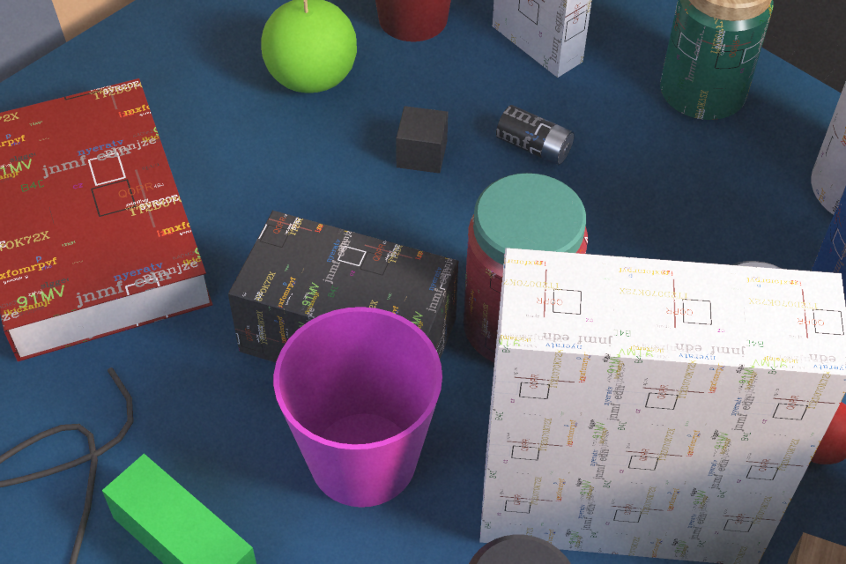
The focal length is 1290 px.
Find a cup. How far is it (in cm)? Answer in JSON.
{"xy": [359, 400], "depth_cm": 78.1}
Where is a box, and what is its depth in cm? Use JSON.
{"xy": [332, 278], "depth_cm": 77.7}
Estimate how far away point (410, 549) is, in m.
0.741
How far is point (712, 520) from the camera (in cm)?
69.5
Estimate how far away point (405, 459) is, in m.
0.714
